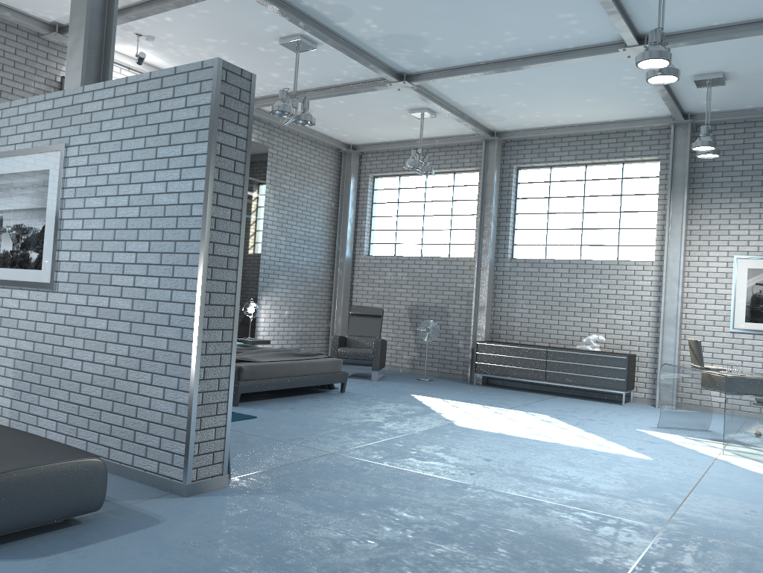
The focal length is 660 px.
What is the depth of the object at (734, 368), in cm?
618.3
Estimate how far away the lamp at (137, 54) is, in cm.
750.3
